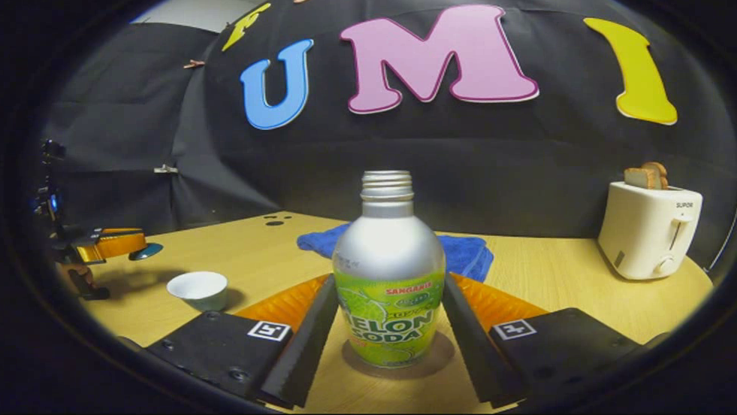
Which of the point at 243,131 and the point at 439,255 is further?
the point at 243,131

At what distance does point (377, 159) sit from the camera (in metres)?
0.469

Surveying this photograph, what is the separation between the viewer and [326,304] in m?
0.111

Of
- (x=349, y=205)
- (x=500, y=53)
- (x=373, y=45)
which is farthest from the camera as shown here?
(x=349, y=205)

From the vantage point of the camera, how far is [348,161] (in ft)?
1.671

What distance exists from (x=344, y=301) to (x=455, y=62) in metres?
0.424

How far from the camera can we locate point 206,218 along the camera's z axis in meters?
0.681

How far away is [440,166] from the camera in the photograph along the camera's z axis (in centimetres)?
41.1

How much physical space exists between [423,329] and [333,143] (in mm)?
476

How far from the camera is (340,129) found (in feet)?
1.564

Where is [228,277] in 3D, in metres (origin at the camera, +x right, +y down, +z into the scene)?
(-0.243, 0.135, 0.311)

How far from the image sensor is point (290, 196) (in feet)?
2.236

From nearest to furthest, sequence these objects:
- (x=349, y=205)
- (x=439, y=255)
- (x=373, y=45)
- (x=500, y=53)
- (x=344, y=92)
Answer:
(x=439, y=255) < (x=500, y=53) < (x=373, y=45) < (x=344, y=92) < (x=349, y=205)

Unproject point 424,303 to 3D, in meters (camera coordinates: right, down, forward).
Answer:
(0.029, 0.059, 0.111)

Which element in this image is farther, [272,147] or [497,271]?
[272,147]

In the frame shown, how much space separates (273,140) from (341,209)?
1.020 ft

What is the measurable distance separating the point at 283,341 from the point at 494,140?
0.414 m

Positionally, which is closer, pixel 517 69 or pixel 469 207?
pixel 517 69

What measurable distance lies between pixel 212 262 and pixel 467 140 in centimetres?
56.7

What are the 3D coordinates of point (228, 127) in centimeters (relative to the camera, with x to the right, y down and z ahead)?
(-48.0, -29.5, 59.5)

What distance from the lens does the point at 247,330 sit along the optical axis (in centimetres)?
6.7

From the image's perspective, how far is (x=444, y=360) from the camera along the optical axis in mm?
143

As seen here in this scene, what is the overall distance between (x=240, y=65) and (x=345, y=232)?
785mm
